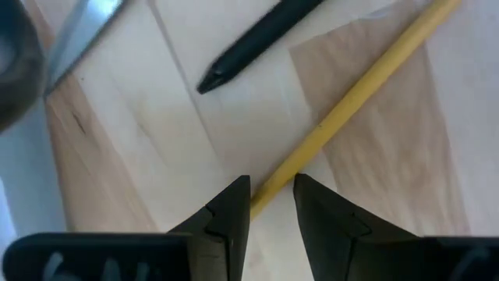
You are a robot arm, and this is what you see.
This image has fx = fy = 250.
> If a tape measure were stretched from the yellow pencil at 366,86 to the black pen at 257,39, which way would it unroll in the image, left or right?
Left
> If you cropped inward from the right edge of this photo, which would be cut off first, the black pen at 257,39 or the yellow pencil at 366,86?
The yellow pencil
